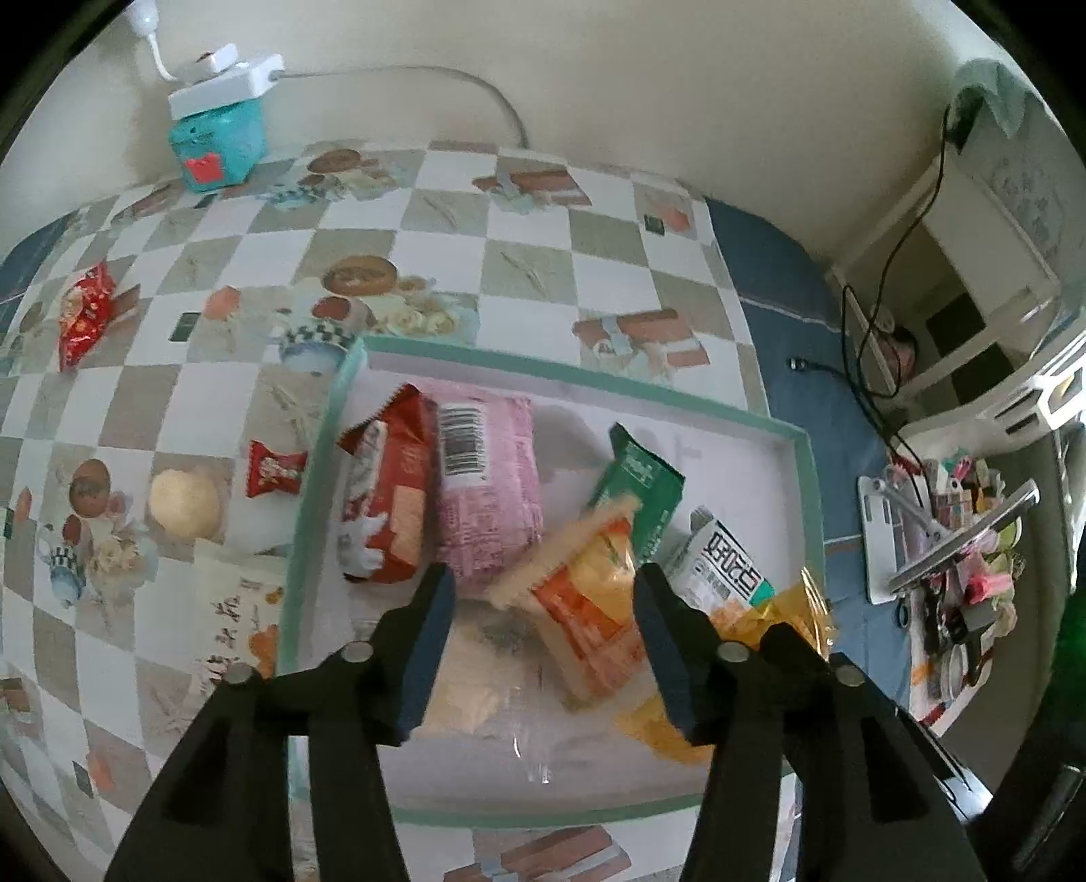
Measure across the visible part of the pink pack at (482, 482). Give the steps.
True size ≈ 4.5 cm
Endpoints: (439, 489), (538, 475)
Apparent size = sqrt((538 - 439)^2 + (489 - 475)^2) = 100 px
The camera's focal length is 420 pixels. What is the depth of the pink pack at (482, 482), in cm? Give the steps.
Distance = focal length * true size / apparent size = 420 * 4.5 / 100 = 18.9 cm
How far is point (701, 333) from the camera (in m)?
0.291
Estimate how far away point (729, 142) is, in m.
0.312
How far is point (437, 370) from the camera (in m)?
0.217
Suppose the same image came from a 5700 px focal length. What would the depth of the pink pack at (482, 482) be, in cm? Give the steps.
Distance = focal length * true size / apparent size = 5700 * 4.5 / 100 = 256.5 cm
